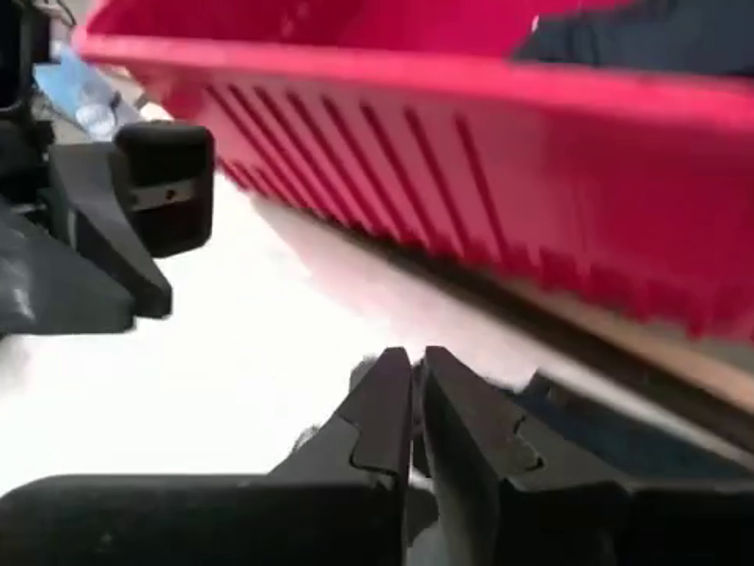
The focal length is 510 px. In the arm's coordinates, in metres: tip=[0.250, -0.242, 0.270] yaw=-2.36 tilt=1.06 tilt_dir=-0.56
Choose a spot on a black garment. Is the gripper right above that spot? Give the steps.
Black garment: pixel (745, 38)
Where the gripper would land: below the image
Offset right in the image ≈ 0.209 m
Offset up in the image ≈ 0.303 m
Image right, in the arm's axes = (cos(yaw), sin(yaw)) = (cos(-2.36), sin(-2.36)) = (-0.710, -0.704)
Image up, in the arm's axes = (-sin(yaw), cos(yaw)) = (0.704, -0.710)
Move = offset right * image right + offset up * image up = 0.209 * (-0.710, -0.704) + 0.303 * (0.704, -0.710) = (0.065, -0.362) m
Target = tip + move = (0.250, -0.242) + (0.065, -0.362) = (0.315, -0.604) m
Distance to move = sqrt(0.065^2 + (-0.362)^2) = 0.368 m
Lined up (within 0.02 m)? 0.368 >= 0.02, so no
